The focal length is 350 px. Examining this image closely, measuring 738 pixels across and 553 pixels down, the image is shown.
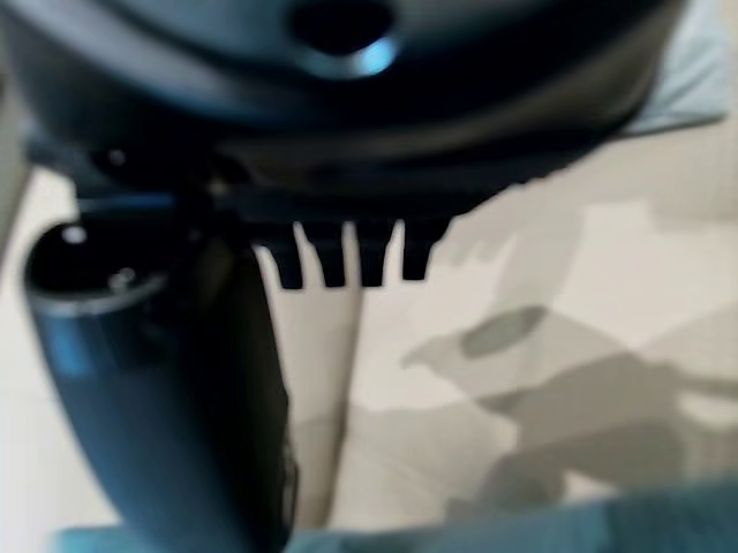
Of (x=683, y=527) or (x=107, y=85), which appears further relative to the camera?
(x=683, y=527)

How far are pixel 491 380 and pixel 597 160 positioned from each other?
6.58 inches

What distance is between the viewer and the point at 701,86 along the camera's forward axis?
17.7 centimetres

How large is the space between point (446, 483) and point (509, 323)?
0.135 m

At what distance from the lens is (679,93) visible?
0.603 ft

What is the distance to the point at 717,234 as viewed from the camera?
178 millimetres

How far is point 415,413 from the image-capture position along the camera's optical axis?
1.013 ft

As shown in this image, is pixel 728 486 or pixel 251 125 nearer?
pixel 251 125

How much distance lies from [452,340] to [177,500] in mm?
251

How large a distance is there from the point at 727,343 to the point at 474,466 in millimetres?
169

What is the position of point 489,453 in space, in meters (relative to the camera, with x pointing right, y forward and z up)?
(0.088, 0.251, -0.119)

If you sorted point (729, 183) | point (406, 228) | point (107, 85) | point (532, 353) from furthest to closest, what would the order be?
point (532, 353), point (729, 183), point (406, 228), point (107, 85)

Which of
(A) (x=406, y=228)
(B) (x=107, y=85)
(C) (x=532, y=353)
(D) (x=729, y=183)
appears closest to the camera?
(B) (x=107, y=85)

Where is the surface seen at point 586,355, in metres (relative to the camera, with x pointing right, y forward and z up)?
(0.135, 0.216, -0.042)

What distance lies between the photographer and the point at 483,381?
26.5 cm

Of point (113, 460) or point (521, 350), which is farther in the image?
point (521, 350)

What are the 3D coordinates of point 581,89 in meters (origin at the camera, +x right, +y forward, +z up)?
(0.030, 0.049, 0.028)

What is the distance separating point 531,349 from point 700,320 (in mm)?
90

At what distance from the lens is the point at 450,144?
0.053 m

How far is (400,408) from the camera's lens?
0.322 meters

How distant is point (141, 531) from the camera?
0.065 m

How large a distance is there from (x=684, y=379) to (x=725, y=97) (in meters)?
0.148

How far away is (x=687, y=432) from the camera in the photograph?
0.173 m
